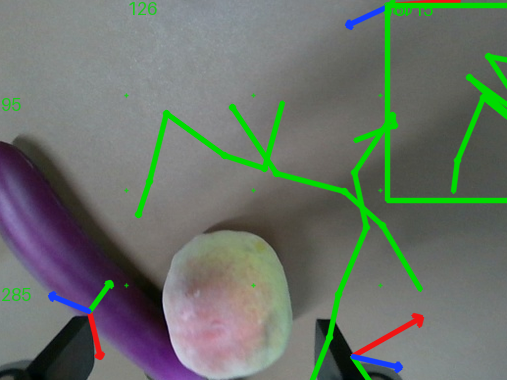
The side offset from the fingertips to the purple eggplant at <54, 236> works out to 3.5 inches left.
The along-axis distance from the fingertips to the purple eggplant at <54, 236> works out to 2.0 inches.
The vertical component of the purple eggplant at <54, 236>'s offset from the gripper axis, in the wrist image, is 1.1 inches up.
